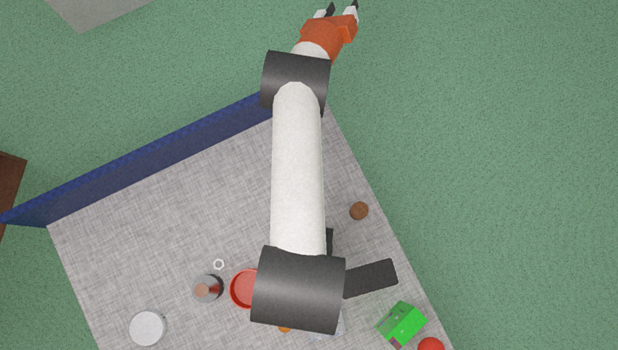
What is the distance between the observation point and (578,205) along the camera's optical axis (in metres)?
1.97

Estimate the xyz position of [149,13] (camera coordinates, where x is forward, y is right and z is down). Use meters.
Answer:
(2.065, -0.606, -0.612)

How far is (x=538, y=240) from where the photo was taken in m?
1.95

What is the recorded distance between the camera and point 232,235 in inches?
52.02

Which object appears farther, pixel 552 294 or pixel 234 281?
pixel 552 294

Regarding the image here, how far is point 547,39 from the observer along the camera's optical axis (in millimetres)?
2064

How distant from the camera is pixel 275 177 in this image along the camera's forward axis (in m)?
0.78

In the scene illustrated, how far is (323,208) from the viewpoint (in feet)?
2.51

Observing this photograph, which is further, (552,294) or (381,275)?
(552,294)

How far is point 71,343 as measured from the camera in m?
1.89

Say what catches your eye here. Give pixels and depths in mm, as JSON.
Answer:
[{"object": "box", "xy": [401, 324], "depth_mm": 1119}, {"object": "bottle", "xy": [208, 288], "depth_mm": 1161}]

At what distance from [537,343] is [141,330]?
1.37m

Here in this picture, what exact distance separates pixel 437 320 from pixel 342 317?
231mm

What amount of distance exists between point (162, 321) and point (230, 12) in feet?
4.11

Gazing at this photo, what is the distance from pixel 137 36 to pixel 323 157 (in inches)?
42.80

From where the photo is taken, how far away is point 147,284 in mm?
1302

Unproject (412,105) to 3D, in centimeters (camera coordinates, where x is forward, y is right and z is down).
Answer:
(202.2, 38.5, -25.8)

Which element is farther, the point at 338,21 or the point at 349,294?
the point at 349,294
